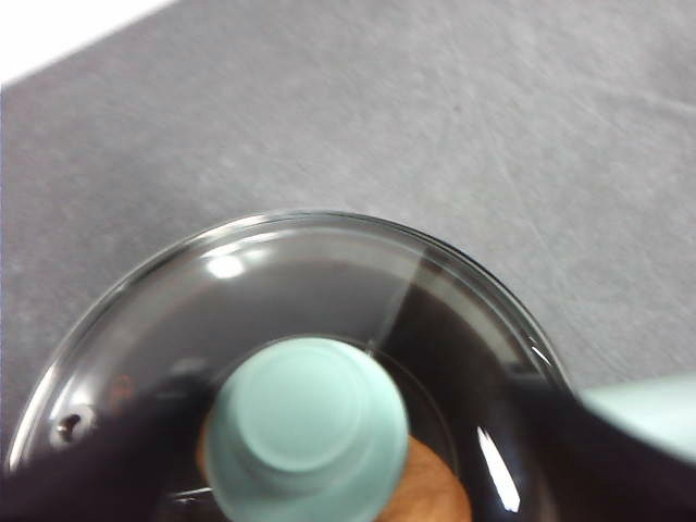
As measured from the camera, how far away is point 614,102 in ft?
1.387

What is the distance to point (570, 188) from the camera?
0.374 meters

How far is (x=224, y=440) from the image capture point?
10.4cm

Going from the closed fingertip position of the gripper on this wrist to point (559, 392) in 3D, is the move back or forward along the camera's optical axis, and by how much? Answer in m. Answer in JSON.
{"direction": "back", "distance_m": 0.021}

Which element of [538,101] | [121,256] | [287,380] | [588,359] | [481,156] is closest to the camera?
[287,380]

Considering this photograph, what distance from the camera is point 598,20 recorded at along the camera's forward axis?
1.584 ft

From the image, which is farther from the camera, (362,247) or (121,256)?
(121,256)

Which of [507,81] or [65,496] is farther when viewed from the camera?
[507,81]

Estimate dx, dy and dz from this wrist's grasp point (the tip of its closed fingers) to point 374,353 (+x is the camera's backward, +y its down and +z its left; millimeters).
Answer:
(-51, 3, -6)

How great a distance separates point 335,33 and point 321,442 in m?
0.432

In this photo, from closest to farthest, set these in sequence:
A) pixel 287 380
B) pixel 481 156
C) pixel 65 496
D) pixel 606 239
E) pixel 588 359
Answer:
pixel 65 496 → pixel 287 380 → pixel 588 359 → pixel 606 239 → pixel 481 156

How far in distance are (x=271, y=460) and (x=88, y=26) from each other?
465 mm

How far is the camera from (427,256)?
0.560 ft

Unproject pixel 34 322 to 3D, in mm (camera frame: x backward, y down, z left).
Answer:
(-303, 37, 196)

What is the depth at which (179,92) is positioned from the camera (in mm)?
407

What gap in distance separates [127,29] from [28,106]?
11.4cm

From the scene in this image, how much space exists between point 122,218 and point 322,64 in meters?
0.214

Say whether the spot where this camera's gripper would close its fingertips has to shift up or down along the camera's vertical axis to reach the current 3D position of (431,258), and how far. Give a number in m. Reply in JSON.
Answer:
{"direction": "up", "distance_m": 0.031}

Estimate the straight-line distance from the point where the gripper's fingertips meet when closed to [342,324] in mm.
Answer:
52

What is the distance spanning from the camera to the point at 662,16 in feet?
1.608

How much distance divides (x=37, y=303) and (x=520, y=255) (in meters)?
0.315

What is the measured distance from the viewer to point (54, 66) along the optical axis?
0.418 m

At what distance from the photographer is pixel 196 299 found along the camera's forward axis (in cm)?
16.0

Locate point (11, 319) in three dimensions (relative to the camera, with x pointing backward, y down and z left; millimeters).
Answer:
(-303, 35, 211)

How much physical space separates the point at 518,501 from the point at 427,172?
27.1 centimetres

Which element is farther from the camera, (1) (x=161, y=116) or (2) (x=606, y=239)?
(1) (x=161, y=116)

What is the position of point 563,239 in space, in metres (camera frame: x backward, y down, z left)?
(-0.350, -0.015, -0.147)
